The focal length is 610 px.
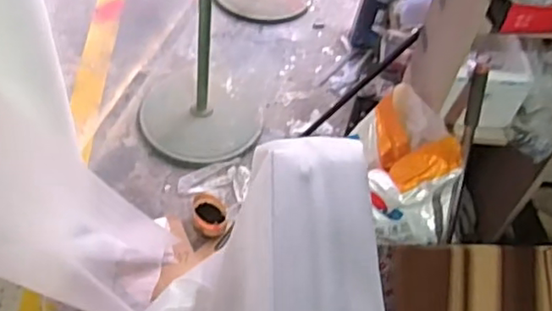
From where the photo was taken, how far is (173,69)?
2281mm

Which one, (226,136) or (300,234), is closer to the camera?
(300,234)

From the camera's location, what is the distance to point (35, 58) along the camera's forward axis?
1.293m

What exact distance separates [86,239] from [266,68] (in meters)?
1.007

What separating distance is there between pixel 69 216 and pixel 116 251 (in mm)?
171

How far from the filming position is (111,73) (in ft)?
7.307

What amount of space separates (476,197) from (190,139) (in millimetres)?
900

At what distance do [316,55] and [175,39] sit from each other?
57.0 cm

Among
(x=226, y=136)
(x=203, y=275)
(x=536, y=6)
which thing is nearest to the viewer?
(x=203, y=275)

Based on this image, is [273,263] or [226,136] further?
[226,136]

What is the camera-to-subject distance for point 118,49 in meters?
2.318

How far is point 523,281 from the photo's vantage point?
1.353 metres

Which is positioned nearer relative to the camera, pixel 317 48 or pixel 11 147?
pixel 11 147

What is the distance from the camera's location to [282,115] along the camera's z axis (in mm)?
2156

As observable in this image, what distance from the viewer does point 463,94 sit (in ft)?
4.244

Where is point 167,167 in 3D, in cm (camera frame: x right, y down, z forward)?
(-36.1, 3.8, 197.8)

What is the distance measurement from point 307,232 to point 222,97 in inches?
55.59

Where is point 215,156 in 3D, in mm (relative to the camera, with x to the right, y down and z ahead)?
(-204, 2, 2005)

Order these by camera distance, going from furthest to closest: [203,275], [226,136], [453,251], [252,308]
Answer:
[226,136] → [453,251] → [203,275] → [252,308]

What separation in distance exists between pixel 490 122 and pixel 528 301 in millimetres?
383

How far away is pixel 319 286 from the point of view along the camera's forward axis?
72.5 cm

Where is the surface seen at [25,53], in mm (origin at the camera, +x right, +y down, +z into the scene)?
(-544, -221, 1270)

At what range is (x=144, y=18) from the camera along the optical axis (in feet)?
8.169
